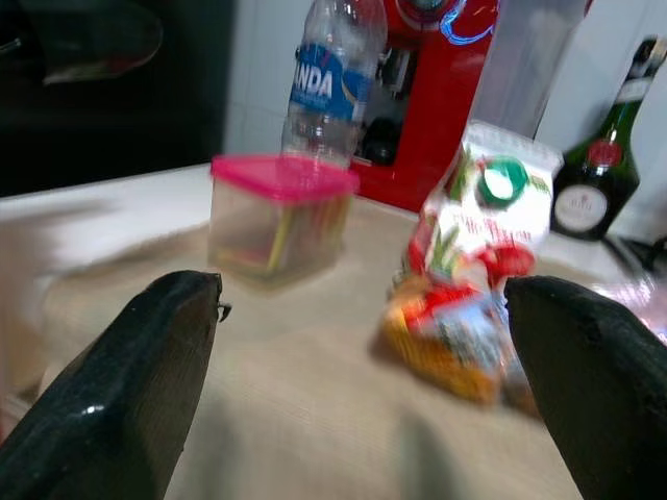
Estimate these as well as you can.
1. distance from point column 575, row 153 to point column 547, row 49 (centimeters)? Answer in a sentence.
Measured point to point, point column 575, row 153 and point column 547, row 49 are 15.2 centimetres apart.
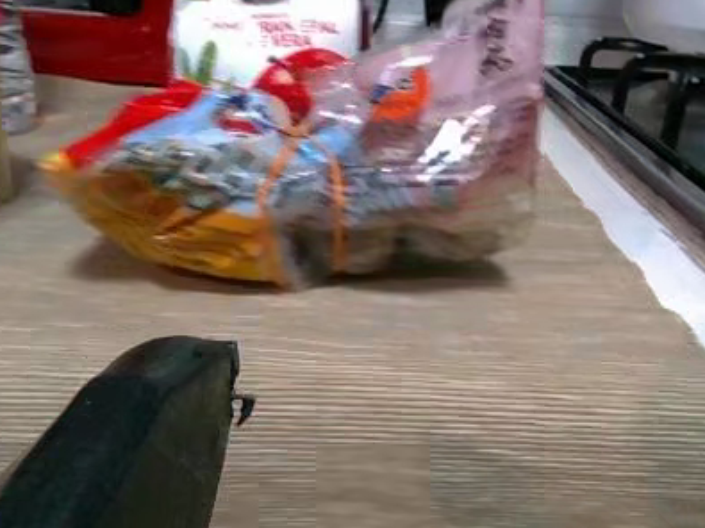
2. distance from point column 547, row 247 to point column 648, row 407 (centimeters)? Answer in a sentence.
Measured point to point, point column 547, row 247 and point column 648, row 407 are 9.0 centimetres apart.
